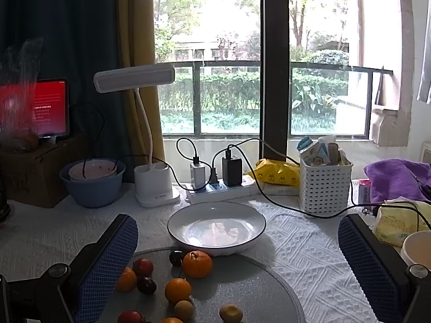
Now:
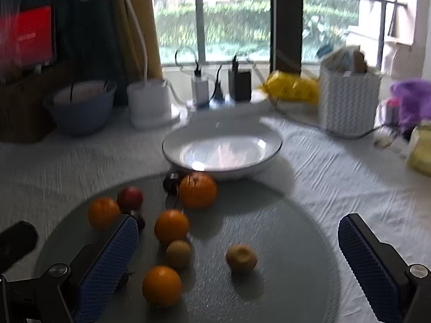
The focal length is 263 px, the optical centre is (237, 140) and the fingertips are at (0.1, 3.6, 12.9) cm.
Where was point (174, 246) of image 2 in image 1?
[180, 304]
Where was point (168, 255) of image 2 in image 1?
[176, 310]
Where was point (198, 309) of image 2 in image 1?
out of view
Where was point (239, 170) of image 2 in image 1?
[231, 247]
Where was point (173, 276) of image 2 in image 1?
out of view
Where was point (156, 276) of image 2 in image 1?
out of view
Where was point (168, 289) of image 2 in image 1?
out of view
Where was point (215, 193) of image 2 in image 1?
[211, 266]
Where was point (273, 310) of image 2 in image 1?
out of view
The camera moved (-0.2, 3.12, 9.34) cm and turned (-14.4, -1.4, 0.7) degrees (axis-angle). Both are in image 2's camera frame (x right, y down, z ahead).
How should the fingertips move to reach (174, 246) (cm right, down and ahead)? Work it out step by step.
In image 1: (180, 304)
Lens distortion: too large to triangulate
Depth by eye ≈ 22.4 cm
Right of the camera ≈ -5.8 cm
Down from the camera ≈ 9.8 cm
From the fingertips = (right, down, depth) - fingertips = (-5.8, 9.8, 22.4) - (0.1, 3.6, 12.9) = (-5.9, 6.2, 9.5) cm
Between the fingers? no
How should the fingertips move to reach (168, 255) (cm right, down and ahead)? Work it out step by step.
In image 1: (176, 310)
Lens distortion: too large to triangulate
Depth by eye ≈ 22.1 cm
Right of the camera ≈ -6.3 cm
Down from the camera ≈ 10.6 cm
From the fingertips = (right, down, depth) - fingertips = (-6.3, 10.6, 22.1) - (0.1, 3.6, 12.9) = (-6.4, 7.0, 9.2) cm
Between the fingers? no
